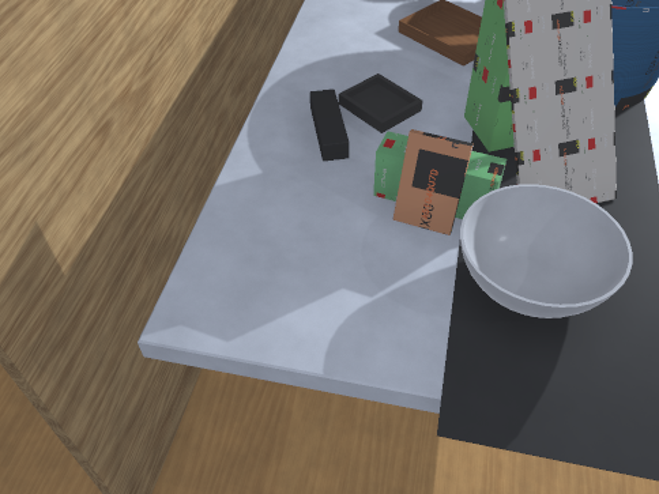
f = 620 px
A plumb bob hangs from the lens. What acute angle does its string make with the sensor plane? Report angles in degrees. 48
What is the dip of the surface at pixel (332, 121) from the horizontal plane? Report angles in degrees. 0
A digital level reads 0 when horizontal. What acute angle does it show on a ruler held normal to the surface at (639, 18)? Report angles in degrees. 2
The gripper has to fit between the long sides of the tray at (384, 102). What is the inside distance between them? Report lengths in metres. 0.058
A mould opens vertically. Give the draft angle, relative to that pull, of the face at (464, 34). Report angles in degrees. 90
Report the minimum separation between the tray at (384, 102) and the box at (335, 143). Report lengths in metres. 0.006
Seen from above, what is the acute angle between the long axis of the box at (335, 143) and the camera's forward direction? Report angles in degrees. 8
